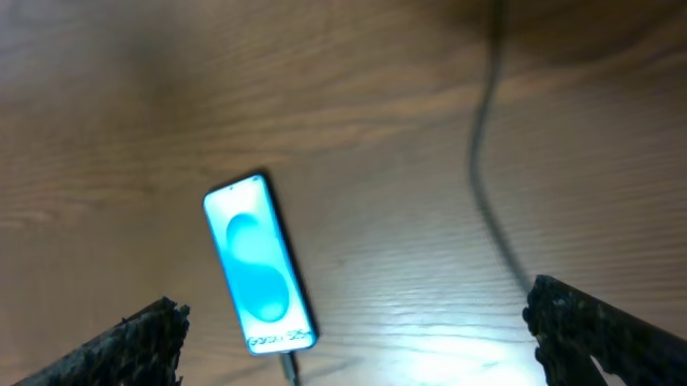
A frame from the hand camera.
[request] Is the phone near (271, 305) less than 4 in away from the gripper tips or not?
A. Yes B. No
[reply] B. No
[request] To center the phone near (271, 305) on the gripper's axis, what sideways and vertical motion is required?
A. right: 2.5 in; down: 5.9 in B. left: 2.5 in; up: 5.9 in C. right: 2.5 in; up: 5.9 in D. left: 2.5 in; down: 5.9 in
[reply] D. left: 2.5 in; down: 5.9 in
